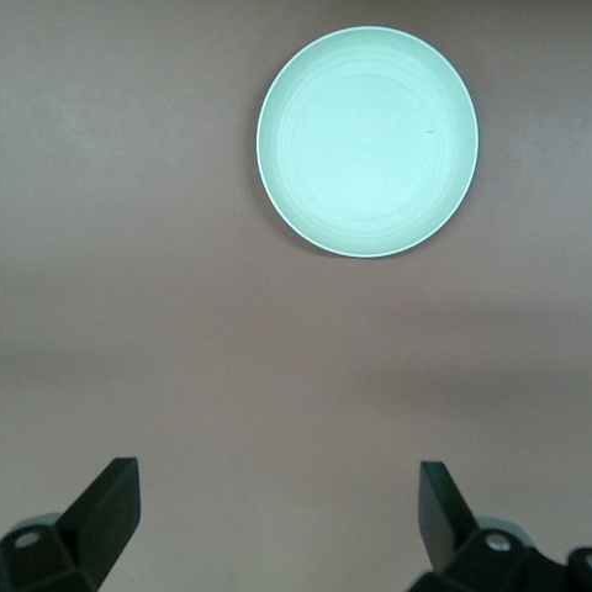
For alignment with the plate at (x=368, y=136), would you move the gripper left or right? Right
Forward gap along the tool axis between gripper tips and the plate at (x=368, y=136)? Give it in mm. Approx. 361mm
